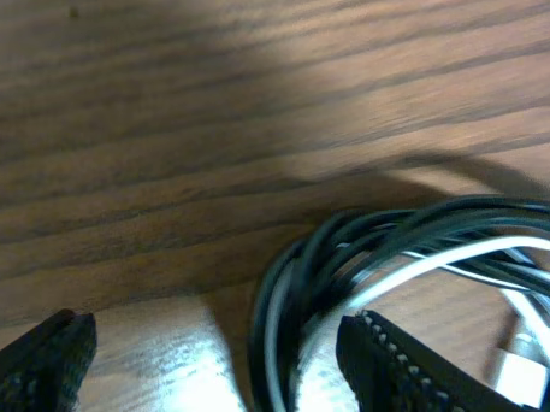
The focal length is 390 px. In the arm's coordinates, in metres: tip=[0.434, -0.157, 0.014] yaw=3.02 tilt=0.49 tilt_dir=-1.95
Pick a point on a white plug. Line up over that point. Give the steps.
White plug: at (521, 364)
Going straight down, the gripper lands at: (205, 309)
Offset right in the image ≈ 0.105 m
Offset up in the image ≈ -0.020 m
Image right, in the arm's axes = (cos(yaw), sin(yaw)) = (cos(3.02), sin(3.02)) = (-0.993, 0.121)
Image up, in the arm's axes = (-sin(yaw), cos(yaw)) = (-0.121, -0.993)
Move = offset right × image right + offset up × image up = 0.105 × (-0.993, 0.121) + (-0.020) × (-0.121, -0.993) = (-0.102, 0.033) m
Target = tip + move = (0.434, -0.157) + (-0.102, 0.033) = (0.332, -0.124) m
Distance to move = √((-0.102)² + 0.033²) = 0.107 m
Lined up to begin with (within 0.02 m)? 0.107 ≥ 0.02, so no
